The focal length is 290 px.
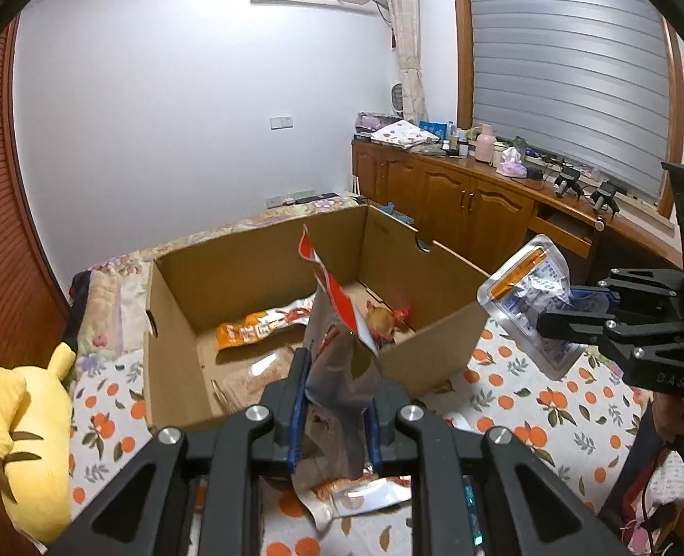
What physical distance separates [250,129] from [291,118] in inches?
12.38

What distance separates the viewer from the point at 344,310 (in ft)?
0.269

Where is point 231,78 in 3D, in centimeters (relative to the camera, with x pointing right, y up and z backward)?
(-73.0, 133.9, -150.8)

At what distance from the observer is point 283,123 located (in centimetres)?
188.1

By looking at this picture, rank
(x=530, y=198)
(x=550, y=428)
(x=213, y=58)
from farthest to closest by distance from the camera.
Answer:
(x=213, y=58), (x=530, y=198), (x=550, y=428)

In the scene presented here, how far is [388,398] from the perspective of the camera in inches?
3.46

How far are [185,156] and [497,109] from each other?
6.850 feet

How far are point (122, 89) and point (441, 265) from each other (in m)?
2.049

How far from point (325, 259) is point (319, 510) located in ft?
1.072

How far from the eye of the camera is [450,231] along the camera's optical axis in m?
1.666

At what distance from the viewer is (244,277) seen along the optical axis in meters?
0.371

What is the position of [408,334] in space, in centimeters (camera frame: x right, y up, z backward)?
(8.7, -7.4, -37.0)

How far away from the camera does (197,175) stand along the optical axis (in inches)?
68.60

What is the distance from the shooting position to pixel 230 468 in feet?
0.180

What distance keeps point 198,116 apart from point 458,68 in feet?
5.857

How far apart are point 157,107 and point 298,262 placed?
1.805 metres

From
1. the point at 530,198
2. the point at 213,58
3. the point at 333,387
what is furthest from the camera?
the point at 213,58

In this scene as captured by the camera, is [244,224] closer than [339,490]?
No

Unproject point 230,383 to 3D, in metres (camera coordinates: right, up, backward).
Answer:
(-0.119, -0.113, -0.282)

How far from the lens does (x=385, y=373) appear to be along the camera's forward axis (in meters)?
0.208

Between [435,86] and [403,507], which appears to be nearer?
[403,507]

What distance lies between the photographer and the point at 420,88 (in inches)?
70.33

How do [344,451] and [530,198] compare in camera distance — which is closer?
[344,451]
